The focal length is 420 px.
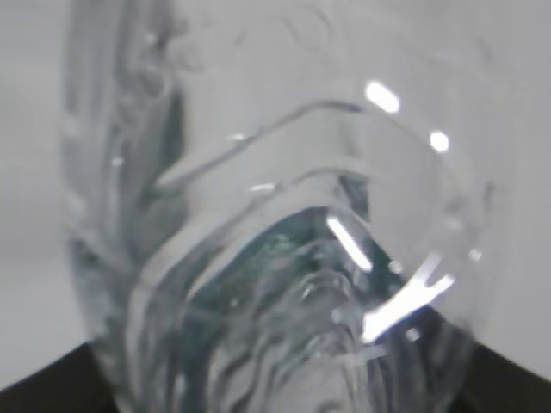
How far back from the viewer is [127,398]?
0.068 metres

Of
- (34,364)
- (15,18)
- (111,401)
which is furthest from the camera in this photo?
(34,364)

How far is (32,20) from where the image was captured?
10.02 inches

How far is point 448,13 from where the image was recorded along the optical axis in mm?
376

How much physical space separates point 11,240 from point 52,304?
2.28 inches

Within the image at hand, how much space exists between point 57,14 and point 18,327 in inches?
8.03

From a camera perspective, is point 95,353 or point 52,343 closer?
point 95,353

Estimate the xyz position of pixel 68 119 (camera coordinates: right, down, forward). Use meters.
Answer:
(-0.141, -0.048, 0.286)

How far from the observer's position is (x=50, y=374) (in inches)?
2.71

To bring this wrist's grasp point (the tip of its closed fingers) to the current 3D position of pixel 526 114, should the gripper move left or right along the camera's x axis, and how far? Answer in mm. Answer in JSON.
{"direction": "right", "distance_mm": 211}

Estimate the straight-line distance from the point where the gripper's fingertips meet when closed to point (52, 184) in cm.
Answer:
22.4

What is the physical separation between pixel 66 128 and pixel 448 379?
285 mm

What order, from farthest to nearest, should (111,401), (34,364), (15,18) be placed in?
(34,364)
(15,18)
(111,401)

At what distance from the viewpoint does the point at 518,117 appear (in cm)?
36.0

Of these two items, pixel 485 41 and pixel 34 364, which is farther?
pixel 485 41

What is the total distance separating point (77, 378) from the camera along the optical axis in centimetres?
6.7

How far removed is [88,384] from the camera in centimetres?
6.5

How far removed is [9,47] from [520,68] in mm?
383

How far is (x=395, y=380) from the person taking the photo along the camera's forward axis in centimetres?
9.1

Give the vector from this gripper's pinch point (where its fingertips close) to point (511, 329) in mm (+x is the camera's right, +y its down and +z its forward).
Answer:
(193, 88, 228)

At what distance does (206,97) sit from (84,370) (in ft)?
0.911

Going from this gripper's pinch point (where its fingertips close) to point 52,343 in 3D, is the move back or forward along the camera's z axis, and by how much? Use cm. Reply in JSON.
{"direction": "forward", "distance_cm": 18.3}

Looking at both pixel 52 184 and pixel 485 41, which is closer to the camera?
pixel 52 184

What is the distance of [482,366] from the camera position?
71mm

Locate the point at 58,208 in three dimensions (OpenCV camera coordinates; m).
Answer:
(-0.150, 0.012, 0.291)

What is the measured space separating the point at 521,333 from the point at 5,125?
406mm

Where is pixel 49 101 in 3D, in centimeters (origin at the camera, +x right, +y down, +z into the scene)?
(-14.6, -5.8, 27.3)
